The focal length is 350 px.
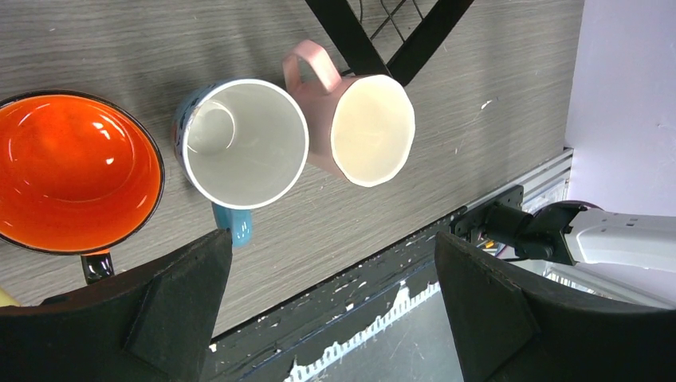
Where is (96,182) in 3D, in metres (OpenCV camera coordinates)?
(-0.178, -0.008, 0.252)

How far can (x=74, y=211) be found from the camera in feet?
0.775

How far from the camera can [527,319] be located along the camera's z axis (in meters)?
0.076

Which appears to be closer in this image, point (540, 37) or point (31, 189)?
point (31, 189)

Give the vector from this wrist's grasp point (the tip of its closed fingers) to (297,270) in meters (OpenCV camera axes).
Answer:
(-0.043, 0.070, 0.245)

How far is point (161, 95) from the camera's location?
0.269 metres

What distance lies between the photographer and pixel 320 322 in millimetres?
435

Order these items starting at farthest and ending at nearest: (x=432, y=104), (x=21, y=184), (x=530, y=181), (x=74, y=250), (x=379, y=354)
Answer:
(x=530, y=181)
(x=379, y=354)
(x=432, y=104)
(x=21, y=184)
(x=74, y=250)

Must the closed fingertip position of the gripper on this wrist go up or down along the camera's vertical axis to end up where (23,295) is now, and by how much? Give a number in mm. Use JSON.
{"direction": "down", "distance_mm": 58}

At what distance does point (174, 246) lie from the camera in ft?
1.007

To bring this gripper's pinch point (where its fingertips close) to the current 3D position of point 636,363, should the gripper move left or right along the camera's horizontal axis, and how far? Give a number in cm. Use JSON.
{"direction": "right", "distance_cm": 4.8}

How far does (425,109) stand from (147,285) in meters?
0.417

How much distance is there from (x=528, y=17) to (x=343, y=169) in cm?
46.8

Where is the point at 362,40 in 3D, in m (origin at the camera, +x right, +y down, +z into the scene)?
(0.020, -0.125, 0.282)

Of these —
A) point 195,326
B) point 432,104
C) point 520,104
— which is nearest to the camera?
point 195,326

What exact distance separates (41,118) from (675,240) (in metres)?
0.590

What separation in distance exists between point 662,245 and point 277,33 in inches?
18.40

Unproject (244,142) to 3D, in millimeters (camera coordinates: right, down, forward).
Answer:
(-80, -44, 294)

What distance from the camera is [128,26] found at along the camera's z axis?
9.66 inches

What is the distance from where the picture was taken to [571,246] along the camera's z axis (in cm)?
46.0

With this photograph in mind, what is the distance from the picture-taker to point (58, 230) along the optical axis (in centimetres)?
20.2

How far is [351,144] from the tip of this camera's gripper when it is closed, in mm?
136

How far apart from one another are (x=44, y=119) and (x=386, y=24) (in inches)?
11.78

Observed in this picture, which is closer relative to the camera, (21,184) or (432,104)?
(21,184)

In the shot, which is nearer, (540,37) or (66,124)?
(66,124)

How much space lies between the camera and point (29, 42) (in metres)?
0.219

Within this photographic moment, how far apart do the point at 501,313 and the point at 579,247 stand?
18.13 inches
